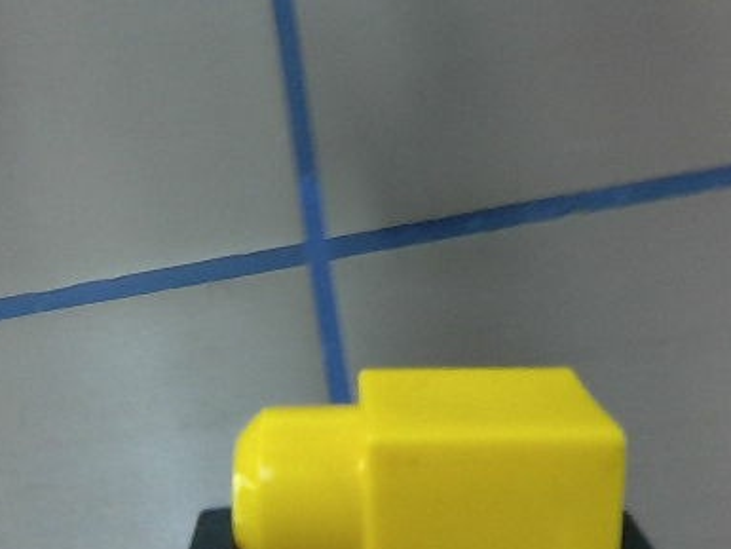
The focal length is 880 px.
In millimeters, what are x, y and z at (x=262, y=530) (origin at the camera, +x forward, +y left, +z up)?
(129, 15, -37)

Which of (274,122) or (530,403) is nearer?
(530,403)

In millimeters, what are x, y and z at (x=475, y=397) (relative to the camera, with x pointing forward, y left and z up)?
(136, -17, -19)

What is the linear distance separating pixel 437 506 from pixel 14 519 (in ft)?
1.169

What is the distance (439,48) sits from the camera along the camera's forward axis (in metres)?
0.402

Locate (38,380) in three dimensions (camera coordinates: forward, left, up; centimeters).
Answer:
(41.5, 15.3, -5.0)

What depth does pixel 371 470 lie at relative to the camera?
12.3 cm

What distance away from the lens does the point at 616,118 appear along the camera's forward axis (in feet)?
1.333

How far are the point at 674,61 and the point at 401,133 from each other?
13.1 centimetres

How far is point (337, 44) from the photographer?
0.401 meters

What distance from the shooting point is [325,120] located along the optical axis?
404 mm

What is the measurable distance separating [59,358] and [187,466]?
7.8 centimetres

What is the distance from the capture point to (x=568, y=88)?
40.5cm

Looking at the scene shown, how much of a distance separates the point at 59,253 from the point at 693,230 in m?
0.296

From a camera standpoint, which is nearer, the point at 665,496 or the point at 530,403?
the point at 530,403

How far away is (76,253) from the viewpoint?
0.410 m

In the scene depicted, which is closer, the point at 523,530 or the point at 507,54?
the point at 523,530

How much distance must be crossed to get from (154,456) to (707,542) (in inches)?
10.41

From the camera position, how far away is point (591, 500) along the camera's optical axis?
124 mm

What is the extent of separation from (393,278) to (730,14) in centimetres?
19.7

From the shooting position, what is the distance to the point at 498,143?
40.6 cm
